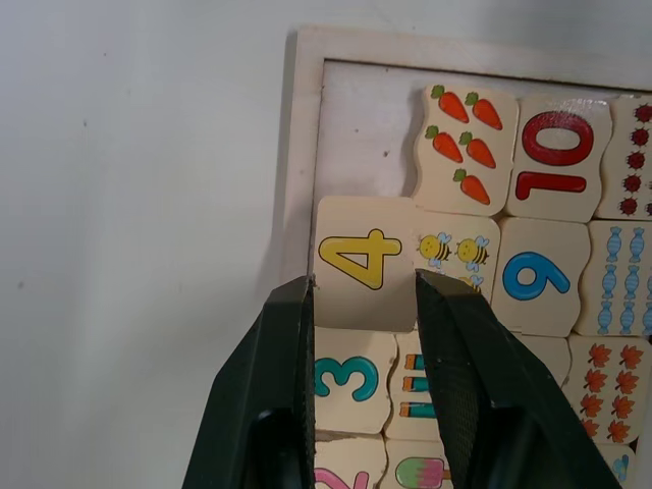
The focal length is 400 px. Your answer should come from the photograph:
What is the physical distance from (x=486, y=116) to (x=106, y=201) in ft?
0.375

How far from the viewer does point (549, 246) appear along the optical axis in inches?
4.68

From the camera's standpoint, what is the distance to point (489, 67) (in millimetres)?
115

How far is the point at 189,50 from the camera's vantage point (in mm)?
115

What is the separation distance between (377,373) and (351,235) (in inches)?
1.84

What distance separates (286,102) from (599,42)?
0.093 meters

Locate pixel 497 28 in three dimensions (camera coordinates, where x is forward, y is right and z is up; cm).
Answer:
(11.5, 5.0, 6.2)

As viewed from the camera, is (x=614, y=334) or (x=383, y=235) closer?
(x=383, y=235)

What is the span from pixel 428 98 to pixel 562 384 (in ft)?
0.319

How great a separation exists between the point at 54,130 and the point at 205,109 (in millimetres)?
45

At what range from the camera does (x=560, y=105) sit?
0.115m

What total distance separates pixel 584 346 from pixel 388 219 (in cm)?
7.8

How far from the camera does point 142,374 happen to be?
5.00 inches

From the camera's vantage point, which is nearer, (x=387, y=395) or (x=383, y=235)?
(x=383, y=235)

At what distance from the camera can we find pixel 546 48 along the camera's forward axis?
0.378ft

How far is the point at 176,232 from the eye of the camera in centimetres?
12.1

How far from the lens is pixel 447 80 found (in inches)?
4.54

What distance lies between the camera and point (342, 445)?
4.90 inches

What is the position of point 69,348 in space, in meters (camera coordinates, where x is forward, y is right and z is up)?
(0.126, -0.081, -0.034)

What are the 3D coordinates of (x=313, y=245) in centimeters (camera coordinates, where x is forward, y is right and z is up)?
(12.0, -0.4, -0.1)
